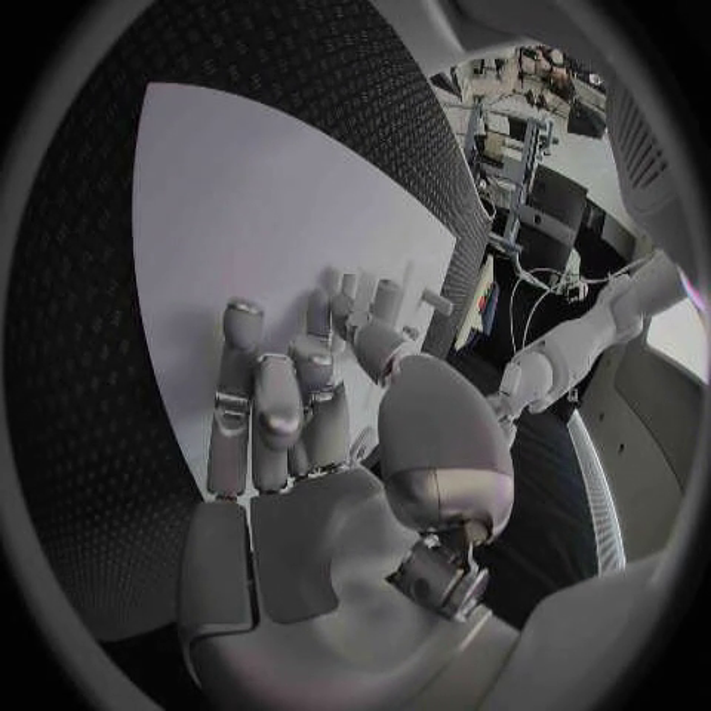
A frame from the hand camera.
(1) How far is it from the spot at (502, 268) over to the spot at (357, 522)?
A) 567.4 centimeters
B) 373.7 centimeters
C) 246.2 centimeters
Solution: C)
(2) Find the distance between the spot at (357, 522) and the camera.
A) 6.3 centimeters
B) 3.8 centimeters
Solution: A)
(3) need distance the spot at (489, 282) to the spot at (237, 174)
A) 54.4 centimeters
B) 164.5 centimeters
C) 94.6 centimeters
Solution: B)
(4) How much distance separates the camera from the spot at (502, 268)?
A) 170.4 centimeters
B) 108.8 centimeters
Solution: A)
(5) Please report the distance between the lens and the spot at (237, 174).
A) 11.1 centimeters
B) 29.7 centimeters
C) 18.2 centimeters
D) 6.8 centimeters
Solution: D)
